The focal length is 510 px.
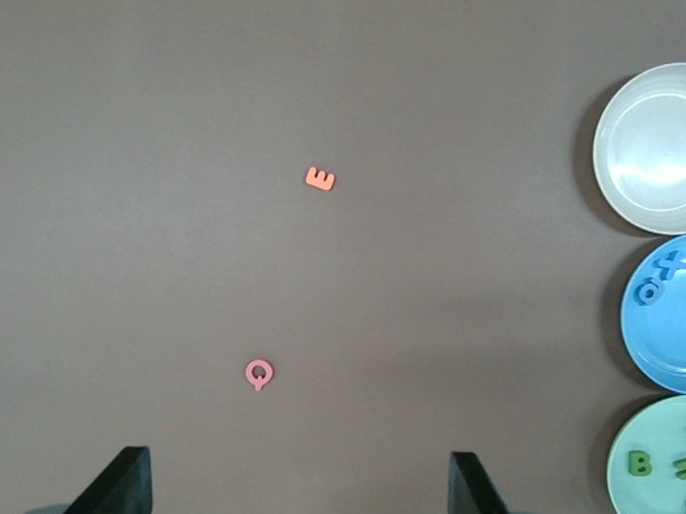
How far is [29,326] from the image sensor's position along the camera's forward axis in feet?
2.040

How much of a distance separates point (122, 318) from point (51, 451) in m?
0.199

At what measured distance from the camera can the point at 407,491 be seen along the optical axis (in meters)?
0.634

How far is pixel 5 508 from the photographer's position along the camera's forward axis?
0.627 metres

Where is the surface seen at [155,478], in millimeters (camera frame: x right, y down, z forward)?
(-242, 284, 629)

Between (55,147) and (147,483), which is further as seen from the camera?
(55,147)

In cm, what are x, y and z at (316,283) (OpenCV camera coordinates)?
(-3.3, 3.3, 62.6)

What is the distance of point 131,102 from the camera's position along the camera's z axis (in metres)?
0.617

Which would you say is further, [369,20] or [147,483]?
[369,20]

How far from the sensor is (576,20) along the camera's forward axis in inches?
24.57

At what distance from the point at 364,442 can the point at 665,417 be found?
0.376 meters

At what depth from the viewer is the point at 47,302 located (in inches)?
24.47

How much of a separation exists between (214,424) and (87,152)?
0.372m

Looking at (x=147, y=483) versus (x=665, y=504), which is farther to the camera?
(x=665, y=504)

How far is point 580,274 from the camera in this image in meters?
0.631

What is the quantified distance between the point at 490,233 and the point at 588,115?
0.184 metres

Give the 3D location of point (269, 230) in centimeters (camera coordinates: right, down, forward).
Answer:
(-9.1, -3.2, 62.4)

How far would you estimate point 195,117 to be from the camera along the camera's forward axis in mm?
619

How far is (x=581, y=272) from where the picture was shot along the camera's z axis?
631 mm

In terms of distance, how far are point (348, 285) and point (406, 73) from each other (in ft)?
0.869

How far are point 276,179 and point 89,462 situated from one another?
0.433 metres
